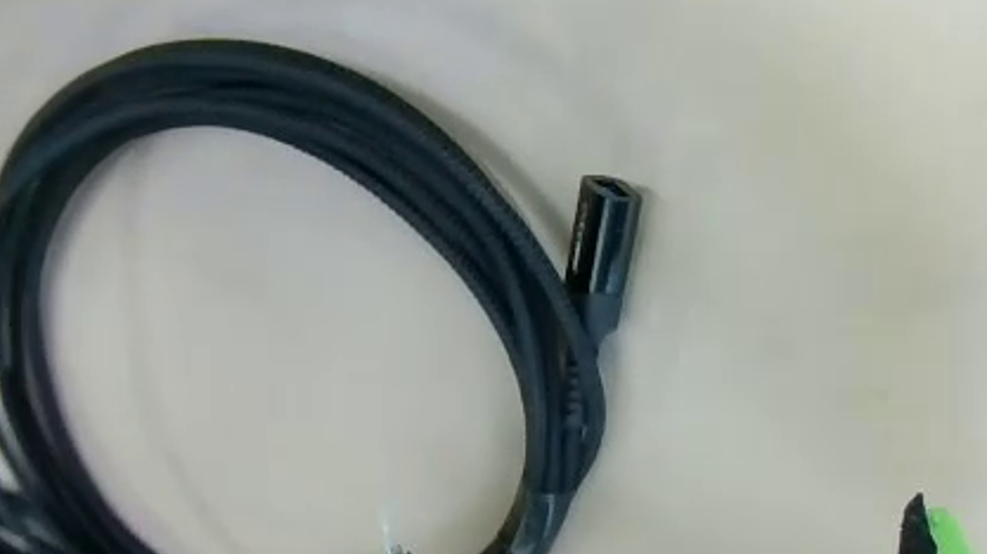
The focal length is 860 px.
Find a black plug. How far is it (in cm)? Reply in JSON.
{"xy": [604, 240], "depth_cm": 17.6}
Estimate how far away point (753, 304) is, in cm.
19.2
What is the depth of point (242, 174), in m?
0.187
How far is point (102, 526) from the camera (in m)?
0.221
